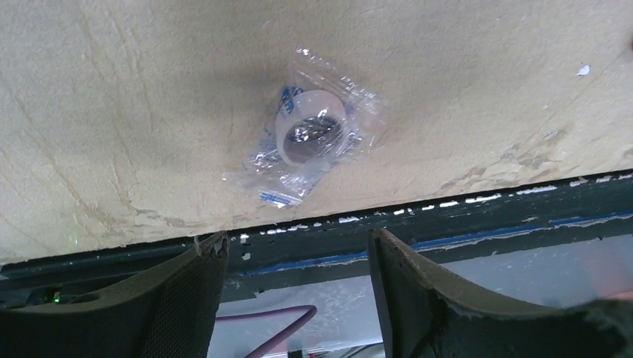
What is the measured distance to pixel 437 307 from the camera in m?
0.076

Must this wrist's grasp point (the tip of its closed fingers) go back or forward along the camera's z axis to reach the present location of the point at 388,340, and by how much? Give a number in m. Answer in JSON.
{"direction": "back", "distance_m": 0.025}

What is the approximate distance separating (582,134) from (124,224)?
277 mm

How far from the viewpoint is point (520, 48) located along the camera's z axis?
127mm

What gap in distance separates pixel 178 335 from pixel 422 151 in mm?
141

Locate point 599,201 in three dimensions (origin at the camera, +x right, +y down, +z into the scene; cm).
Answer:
(22.0, 1.5, 25.1)

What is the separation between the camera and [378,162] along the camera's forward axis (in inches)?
6.97

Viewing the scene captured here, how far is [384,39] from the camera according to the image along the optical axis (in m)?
0.116

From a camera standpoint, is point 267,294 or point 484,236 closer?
point 484,236

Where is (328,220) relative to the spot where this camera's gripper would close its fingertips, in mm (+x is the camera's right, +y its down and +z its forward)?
(13, 2, 75)

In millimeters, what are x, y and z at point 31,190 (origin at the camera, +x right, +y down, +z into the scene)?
(-145, 4, 159)

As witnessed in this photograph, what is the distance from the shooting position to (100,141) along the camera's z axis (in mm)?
138

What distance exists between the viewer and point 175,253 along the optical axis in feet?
0.758

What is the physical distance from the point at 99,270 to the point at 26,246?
0.046 metres

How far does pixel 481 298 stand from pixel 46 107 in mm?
158

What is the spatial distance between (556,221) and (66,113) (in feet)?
1.118

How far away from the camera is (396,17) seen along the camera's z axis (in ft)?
0.360

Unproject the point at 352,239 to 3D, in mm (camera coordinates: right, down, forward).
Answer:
(24, 45, 249)

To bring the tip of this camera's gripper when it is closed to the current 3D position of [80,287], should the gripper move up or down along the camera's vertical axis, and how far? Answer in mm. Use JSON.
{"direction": "down", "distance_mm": 51}

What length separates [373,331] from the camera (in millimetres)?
575

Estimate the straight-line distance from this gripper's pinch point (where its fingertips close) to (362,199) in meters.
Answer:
0.070

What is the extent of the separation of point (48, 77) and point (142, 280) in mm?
82

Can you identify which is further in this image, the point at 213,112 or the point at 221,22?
the point at 213,112

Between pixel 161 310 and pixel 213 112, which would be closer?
pixel 161 310

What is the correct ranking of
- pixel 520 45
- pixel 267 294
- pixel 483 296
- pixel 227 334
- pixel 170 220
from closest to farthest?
pixel 483 296, pixel 520 45, pixel 170 220, pixel 267 294, pixel 227 334

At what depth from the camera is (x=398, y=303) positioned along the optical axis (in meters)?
0.110

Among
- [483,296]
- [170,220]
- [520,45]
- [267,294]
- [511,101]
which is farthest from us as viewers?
[267,294]
